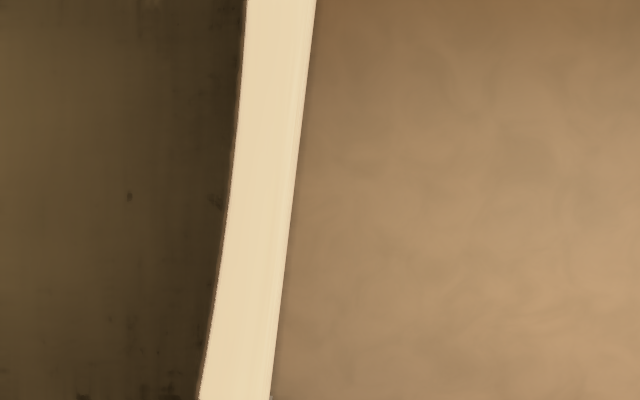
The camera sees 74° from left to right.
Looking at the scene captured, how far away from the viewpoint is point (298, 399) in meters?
2.963

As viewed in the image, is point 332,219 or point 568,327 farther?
point 568,327

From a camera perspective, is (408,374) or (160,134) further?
(408,374)

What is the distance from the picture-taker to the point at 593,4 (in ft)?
8.006

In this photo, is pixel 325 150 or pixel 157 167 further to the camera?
pixel 325 150

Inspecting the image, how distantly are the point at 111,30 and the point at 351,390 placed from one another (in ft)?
10.296

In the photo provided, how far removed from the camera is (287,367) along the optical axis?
2.903 metres

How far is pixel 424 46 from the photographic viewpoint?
2.462 meters

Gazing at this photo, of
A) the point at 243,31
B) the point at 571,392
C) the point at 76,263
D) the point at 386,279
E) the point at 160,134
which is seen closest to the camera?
the point at 76,263

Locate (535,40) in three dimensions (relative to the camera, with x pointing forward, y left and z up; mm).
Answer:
(2474, -1244, 921)

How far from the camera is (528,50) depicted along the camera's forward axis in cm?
248.6

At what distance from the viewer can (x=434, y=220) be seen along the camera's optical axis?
2.701 m

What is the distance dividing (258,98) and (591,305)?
3.455m

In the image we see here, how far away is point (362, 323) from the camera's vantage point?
2.847 metres

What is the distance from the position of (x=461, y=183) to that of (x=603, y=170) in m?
0.890

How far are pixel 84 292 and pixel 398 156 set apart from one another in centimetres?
252.4

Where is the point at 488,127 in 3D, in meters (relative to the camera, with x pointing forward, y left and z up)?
(2.579, -1.014, 0.436)

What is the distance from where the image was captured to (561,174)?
104.76 inches

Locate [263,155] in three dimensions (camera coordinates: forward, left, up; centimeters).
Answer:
(3.6, 0.5, 0.4)

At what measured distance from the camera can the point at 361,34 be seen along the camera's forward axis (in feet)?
7.990

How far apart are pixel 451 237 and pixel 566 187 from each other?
30.46 inches

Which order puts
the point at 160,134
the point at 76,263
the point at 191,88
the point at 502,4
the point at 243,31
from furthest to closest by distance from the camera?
the point at 502,4, the point at 243,31, the point at 191,88, the point at 160,134, the point at 76,263

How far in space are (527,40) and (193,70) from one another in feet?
8.787
